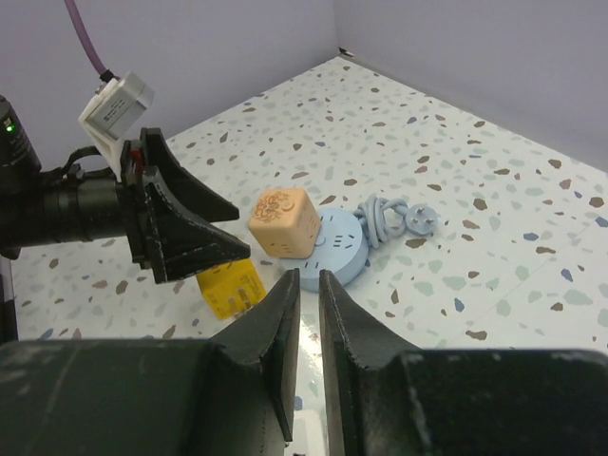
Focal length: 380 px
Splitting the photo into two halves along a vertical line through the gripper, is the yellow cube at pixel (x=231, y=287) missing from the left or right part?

right

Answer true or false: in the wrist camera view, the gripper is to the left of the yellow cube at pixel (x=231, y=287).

false

